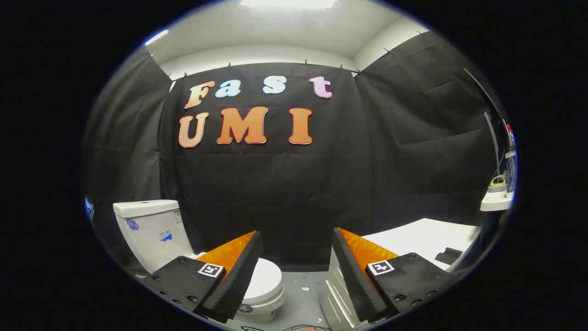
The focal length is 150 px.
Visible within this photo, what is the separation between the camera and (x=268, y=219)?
43.46 inches

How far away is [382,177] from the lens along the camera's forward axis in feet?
3.52

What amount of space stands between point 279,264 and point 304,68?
7.252 ft

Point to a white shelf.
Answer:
(496, 199)

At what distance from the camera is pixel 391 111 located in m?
0.96

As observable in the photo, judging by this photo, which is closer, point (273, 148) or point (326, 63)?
point (273, 148)

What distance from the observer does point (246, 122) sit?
1124mm

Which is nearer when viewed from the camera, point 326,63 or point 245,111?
point 245,111

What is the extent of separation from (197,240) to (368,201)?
5.454 feet

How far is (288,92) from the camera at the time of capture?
1.19m

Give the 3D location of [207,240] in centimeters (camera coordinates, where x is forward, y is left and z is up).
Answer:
(108.9, 85.3, -74.4)

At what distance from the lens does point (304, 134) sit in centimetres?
117.2

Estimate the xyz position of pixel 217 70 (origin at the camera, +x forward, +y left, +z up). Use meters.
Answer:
(1.149, 0.943, 1.352)

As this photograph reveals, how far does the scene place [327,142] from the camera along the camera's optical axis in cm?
118.4

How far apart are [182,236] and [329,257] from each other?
117.3 centimetres

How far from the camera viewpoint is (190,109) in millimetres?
1100

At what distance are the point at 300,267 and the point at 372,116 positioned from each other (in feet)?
5.47
